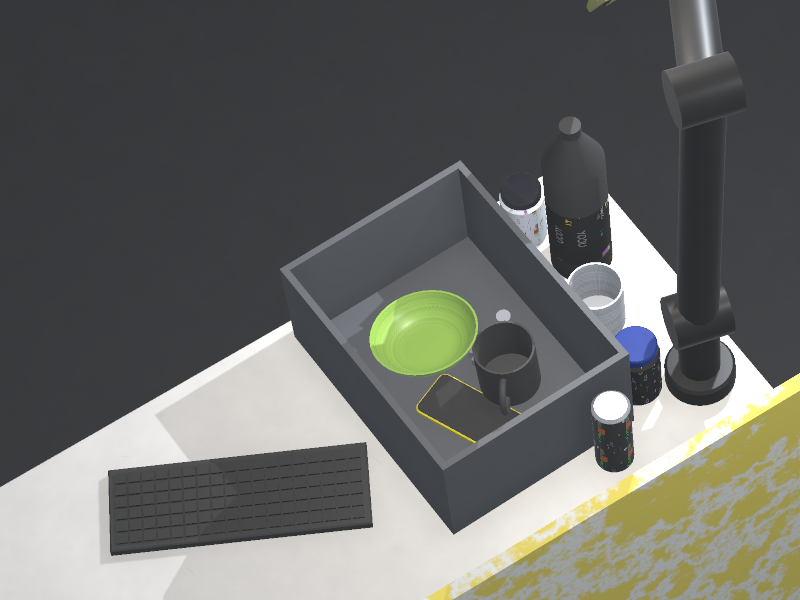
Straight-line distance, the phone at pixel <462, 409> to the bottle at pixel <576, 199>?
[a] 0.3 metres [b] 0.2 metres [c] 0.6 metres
[a]
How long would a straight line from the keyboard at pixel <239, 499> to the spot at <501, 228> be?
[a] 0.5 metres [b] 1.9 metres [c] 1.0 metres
[a]
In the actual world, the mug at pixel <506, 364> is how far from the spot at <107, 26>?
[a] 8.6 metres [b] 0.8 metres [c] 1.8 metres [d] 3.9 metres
[c]
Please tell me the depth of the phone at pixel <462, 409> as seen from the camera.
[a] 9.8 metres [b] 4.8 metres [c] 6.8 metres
[b]
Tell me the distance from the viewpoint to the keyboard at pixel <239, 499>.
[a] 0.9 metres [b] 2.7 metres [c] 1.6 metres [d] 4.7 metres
[d]
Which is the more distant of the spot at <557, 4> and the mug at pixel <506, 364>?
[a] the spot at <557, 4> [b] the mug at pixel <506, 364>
[a]
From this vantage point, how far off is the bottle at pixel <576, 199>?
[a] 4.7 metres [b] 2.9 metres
[a]
